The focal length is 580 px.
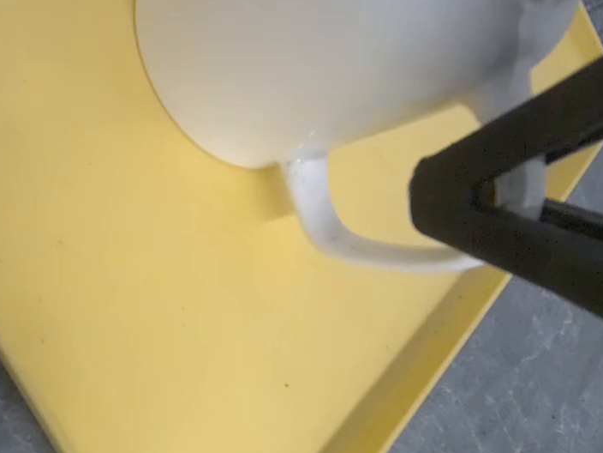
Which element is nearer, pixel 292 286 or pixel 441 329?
pixel 292 286

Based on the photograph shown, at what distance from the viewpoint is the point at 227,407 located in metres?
0.171

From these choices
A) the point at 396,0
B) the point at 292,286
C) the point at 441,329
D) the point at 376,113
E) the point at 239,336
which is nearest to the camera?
the point at 396,0

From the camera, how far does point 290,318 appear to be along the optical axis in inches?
7.84

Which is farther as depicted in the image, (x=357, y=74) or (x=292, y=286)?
(x=292, y=286)

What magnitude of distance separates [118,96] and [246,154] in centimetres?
4.4

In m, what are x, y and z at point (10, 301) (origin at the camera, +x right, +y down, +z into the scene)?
(-0.071, 0.017, 0.129)

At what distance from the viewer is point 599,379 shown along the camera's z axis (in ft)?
1.165

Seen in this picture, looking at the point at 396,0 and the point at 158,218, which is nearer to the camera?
the point at 396,0

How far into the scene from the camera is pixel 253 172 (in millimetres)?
201

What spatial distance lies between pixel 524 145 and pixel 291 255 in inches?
3.36

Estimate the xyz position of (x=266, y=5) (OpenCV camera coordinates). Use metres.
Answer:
(-0.010, -0.047, 0.141)

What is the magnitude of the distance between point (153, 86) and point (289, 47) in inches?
2.10

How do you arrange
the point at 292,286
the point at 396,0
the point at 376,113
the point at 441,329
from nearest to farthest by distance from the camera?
the point at 396,0 < the point at 376,113 < the point at 292,286 < the point at 441,329

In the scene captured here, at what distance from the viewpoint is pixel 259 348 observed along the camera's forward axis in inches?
7.32

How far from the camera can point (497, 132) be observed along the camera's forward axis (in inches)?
5.64

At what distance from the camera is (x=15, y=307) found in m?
0.130

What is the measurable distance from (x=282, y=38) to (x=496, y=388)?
0.197 metres

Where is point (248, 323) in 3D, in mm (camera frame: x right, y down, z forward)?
(-18, 29, 185)

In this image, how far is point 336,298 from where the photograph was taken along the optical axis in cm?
21.7

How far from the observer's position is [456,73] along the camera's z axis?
0.470 ft

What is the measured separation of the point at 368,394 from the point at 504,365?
0.325 ft
